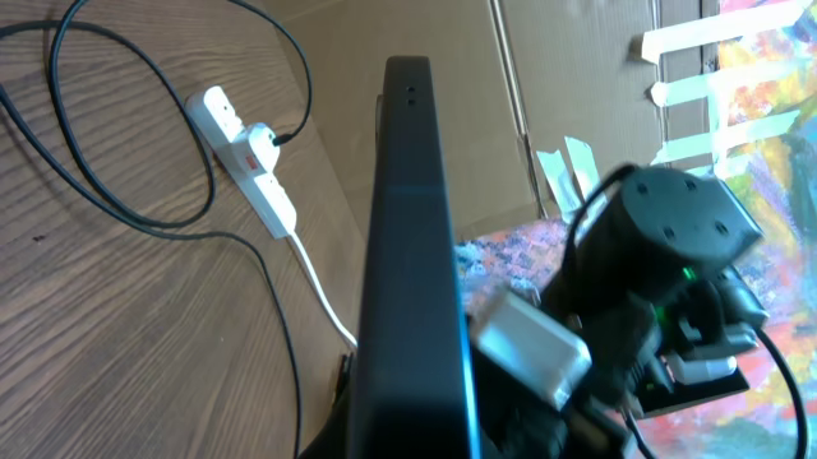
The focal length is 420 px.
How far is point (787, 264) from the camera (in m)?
1.130
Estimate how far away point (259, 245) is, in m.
0.524
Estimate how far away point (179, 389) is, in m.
0.329
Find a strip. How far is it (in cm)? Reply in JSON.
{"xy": [733, 24], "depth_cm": 85.1}
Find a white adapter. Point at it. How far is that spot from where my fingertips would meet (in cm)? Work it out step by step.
Where the fingertips would meet: at (405, 377), depth ~ 9.5 cm
White adapter: at (243, 145), depth ~ 47.0 cm
Ahead = object depth - fingertip depth = 47.0 - 9.5 = 37.5 cm
Right of the fingertips ~ -18.9 cm
Down from the fingertips ~ -13.0 cm
Distance = sqrt(ahead**2 + right**2 + down**2) = sqrt(37.5**2 + (-18.9)**2 + (-13.0)**2) = 44.0 cm
